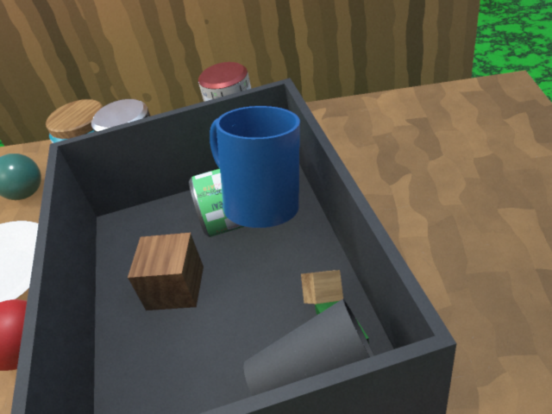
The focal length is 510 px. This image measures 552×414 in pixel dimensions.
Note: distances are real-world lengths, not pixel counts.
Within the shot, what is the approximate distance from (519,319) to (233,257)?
30.1cm

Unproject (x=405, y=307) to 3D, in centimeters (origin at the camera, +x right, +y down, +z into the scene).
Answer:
(9.9, 7.7, 38.7)

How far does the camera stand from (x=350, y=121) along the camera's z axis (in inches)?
29.51

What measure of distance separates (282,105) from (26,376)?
41.5 cm

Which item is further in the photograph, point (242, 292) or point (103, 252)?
point (103, 252)

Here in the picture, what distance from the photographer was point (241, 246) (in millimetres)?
592

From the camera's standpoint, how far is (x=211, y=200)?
22.11 inches

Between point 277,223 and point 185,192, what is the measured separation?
0.22 metres

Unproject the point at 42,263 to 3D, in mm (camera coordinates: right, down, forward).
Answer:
(-208, 50, 451)

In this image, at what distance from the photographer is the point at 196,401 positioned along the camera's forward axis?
0.46m

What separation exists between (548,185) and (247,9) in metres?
0.64

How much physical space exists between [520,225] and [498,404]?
0.700 ft

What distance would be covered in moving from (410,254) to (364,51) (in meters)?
0.61

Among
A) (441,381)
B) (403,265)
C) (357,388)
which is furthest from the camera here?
(403,265)

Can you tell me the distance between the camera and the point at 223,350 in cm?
49.2

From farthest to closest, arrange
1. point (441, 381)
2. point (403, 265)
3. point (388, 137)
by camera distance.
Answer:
1. point (388, 137)
2. point (403, 265)
3. point (441, 381)

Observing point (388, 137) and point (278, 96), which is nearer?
point (278, 96)

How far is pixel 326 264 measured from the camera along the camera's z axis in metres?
0.55

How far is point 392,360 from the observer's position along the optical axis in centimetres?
33.0

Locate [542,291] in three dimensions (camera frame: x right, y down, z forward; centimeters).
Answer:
(25.8, 8.1, 48.8)

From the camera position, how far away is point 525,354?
0.45 m

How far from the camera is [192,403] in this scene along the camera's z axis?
457mm
